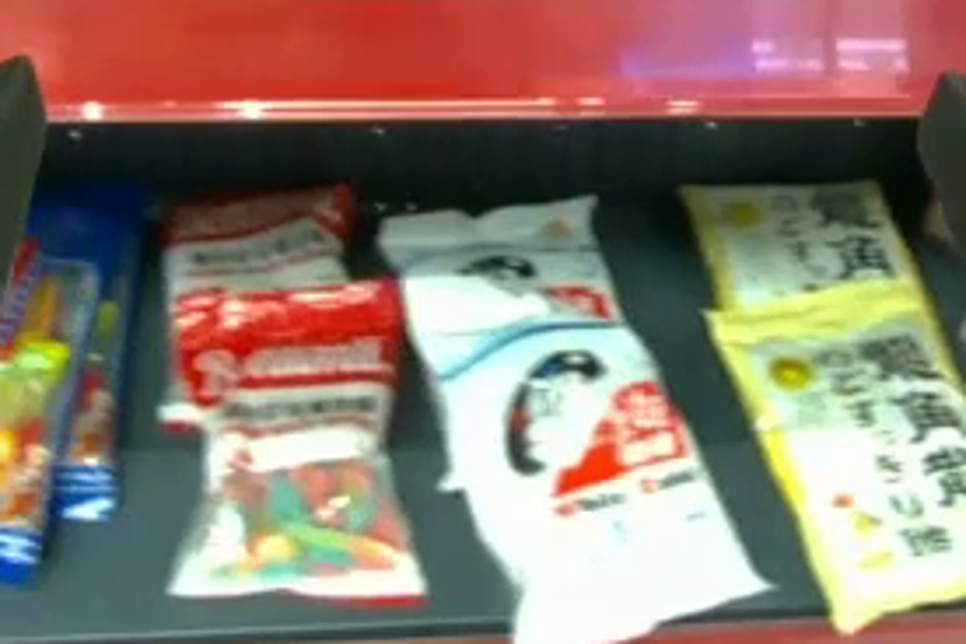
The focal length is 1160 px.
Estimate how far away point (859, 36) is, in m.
0.284
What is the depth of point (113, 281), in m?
0.654
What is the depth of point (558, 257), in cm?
68.0
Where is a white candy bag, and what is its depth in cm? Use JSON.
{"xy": [596, 509], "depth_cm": 55.1}
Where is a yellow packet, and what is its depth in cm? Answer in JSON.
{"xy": [915, 509], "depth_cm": 57.4}
